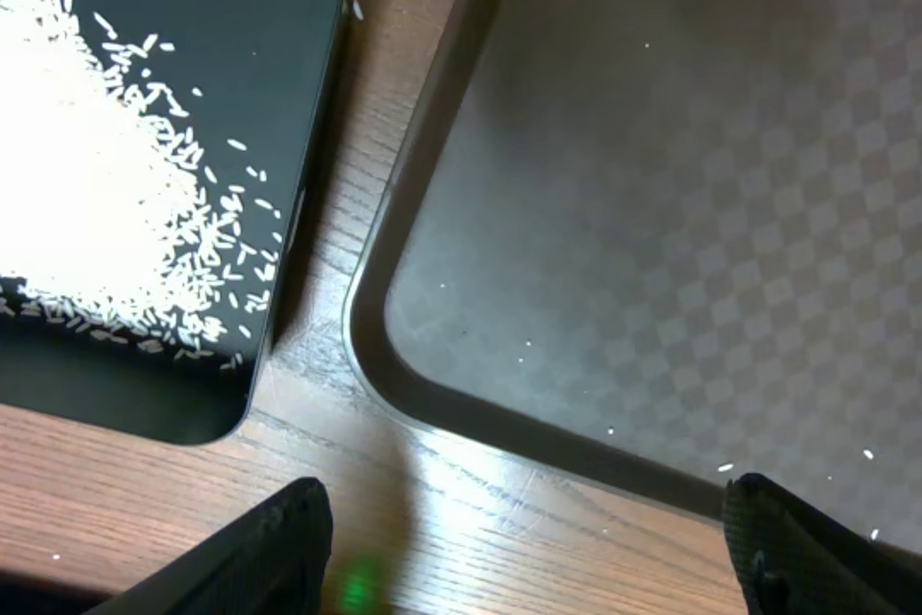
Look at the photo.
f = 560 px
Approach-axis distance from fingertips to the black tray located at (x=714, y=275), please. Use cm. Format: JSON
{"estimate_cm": 15.1}
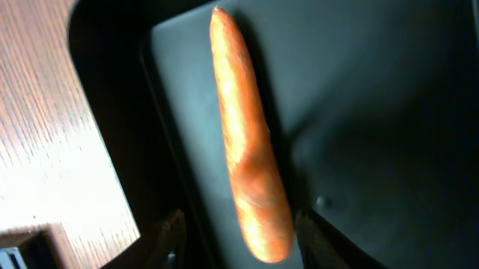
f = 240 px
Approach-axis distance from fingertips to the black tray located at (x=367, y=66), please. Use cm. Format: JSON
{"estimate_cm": 5.3}
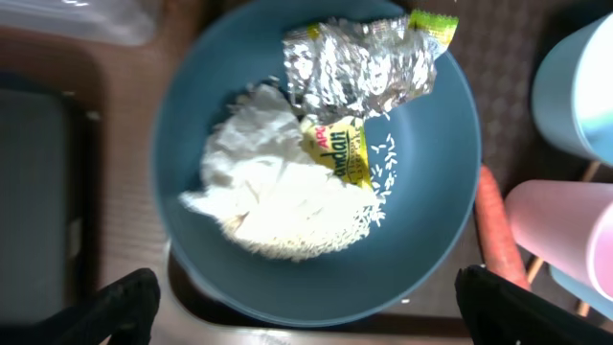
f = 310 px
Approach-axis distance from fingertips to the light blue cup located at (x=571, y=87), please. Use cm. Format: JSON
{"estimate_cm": 14.6}
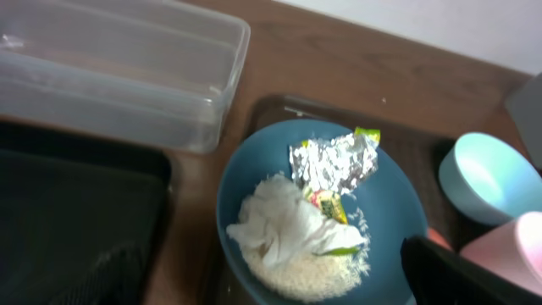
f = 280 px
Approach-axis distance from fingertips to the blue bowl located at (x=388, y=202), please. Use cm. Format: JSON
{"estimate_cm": 17.1}
